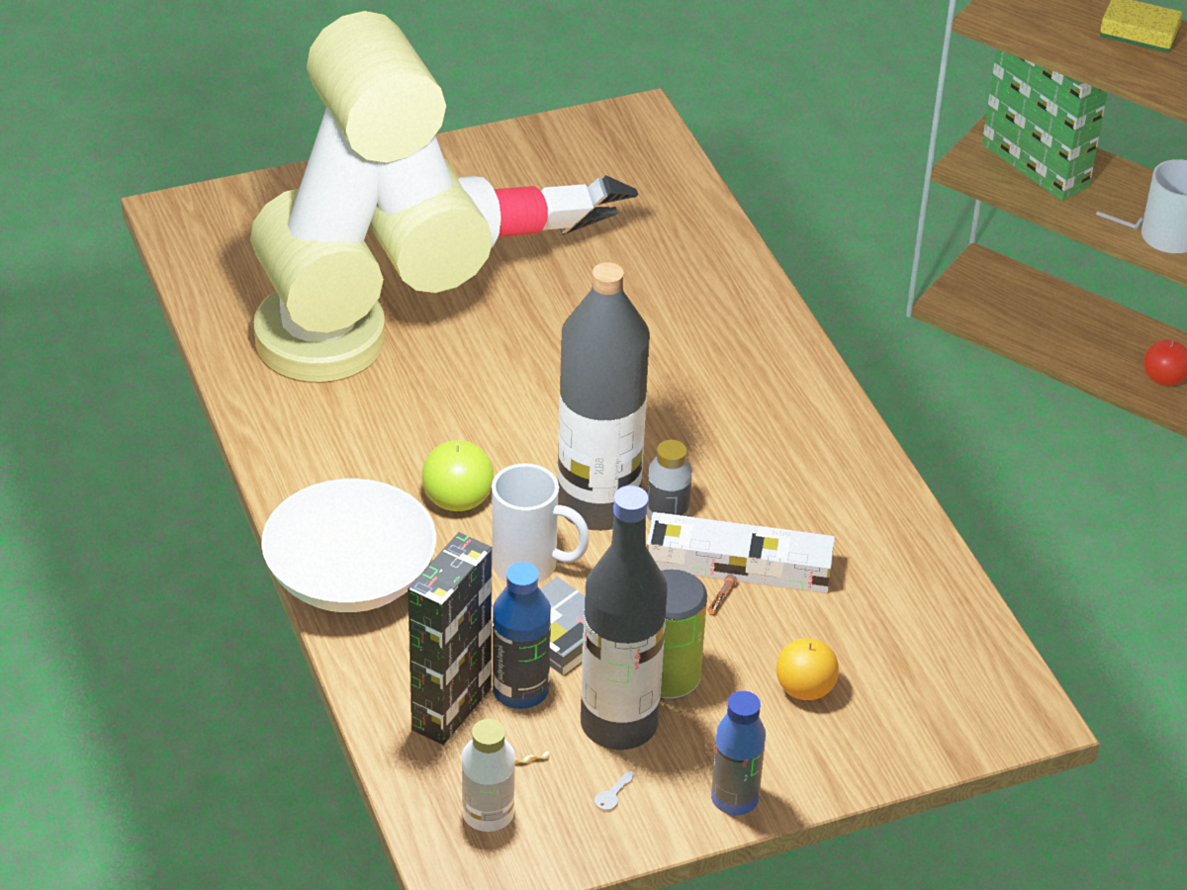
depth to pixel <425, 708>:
9 ft
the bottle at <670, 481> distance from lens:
9 ft
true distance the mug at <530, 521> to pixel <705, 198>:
2 ft
